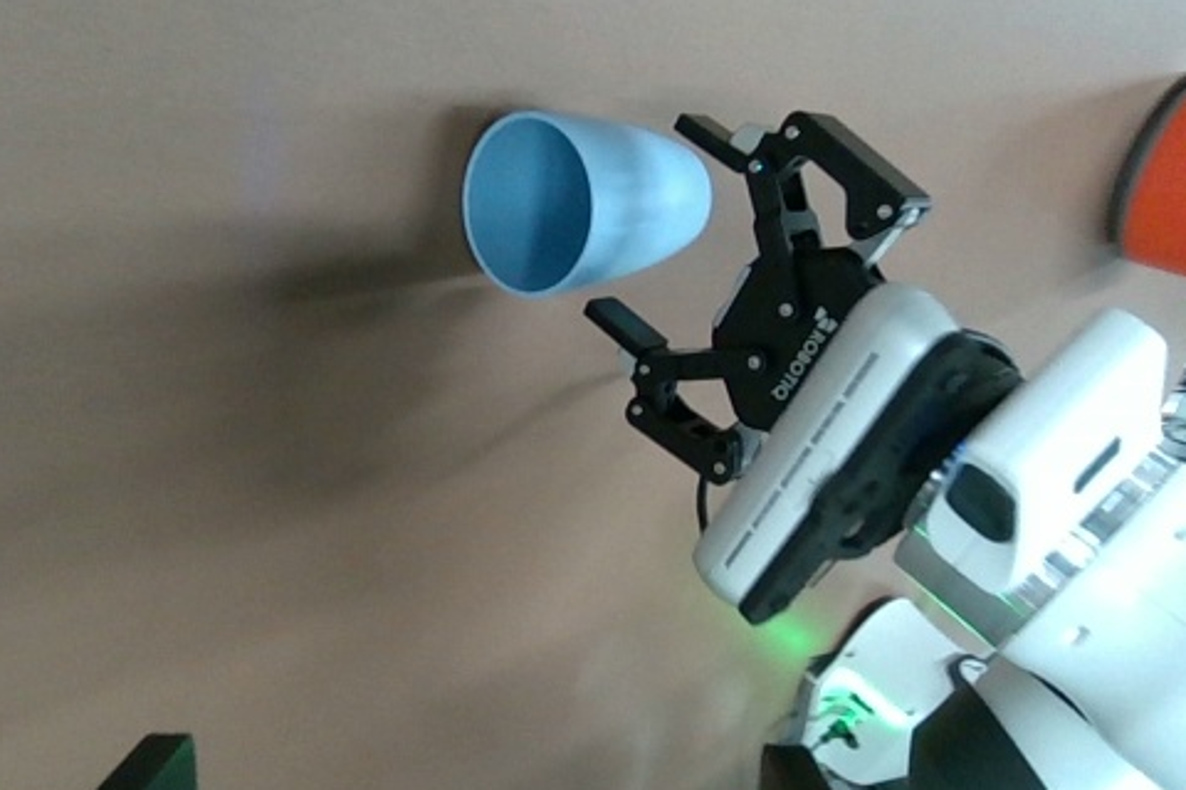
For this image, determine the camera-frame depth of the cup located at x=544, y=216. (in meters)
0.453
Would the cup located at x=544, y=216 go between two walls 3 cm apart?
No
